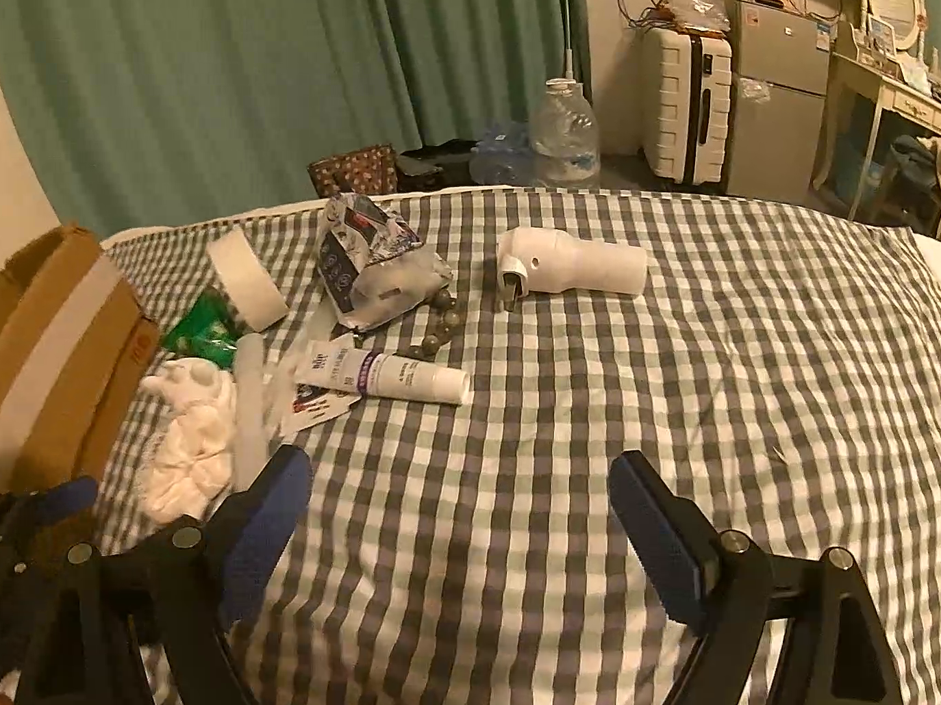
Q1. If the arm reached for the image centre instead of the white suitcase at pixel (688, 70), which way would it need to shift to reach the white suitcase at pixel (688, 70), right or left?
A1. Right.

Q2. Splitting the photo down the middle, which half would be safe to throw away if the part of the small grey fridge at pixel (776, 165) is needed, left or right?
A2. Left.

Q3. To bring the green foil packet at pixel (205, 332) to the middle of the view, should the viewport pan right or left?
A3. Left.

